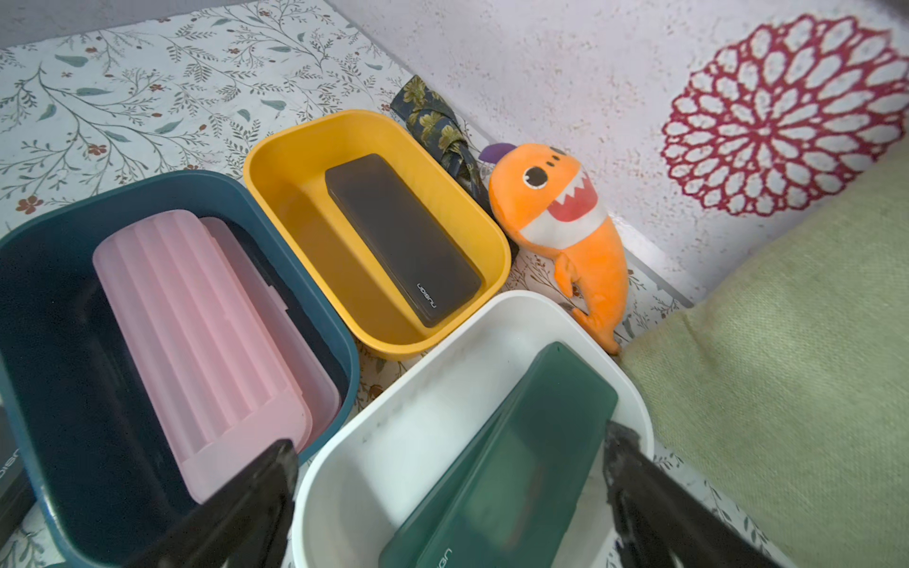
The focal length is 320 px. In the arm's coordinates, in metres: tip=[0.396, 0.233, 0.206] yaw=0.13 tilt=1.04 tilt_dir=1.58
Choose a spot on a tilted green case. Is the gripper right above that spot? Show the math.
Tilted green case: at (517, 452)
Going straight down, the gripper lands at: (403, 481)
Error right in the image ≈ 0.079 m
Error up in the image ≈ 0.017 m
Image right, in the arm's axes = (cos(yaw), sin(yaw)) = (cos(0.13), sin(0.13)) = (0.992, 0.130)
Image up, in the arm's axes = (-sin(yaw), cos(yaw)) = (-0.130, 0.992)
Move = error right × image right + error up × image up = 0.079 × (0.992, 0.130) + 0.017 × (-0.130, 0.992) = (0.076, 0.027) m
New position = tip + move = (0.396, 0.233) + (0.076, 0.027) = (0.472, 0.260) m
Length of the move = √(0.076² + 0.027²) = 0.081 m
Lined up (within 0.02 m)? 0.081 ≥ 0.02, so no
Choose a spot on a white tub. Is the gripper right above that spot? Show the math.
White tub: at (419, 429)
Going straight down, the gripper lands at: (403, 481)
Error right in the image ≈ 0.011 m
Error up in the image ≈ 0.036 m
Image right, in the arm's axes = (cos(yaw), sin(yaw)) = (cos(0.13), sin(0.13)) = (0.992, 0.130)
Image up, in the arm's axes = (-sin(yaw), cos(yaw)) = (-0.130, 0.992)
Move = error right × image right + error up × image up = 0.011 × (0.992, 0.130) + 0.036 × (-0.130, 0.992) = (0.006, 0.037) m
New position = tip + move = (0.396, 0.233) + (0.006, 0.037) = (0.402, 0.270) m
Length of the move = √(0.006² + 0.037²) = 0.037 m
Lined up (within 0.02 m)? 0.037 ≥ 0.02, so no
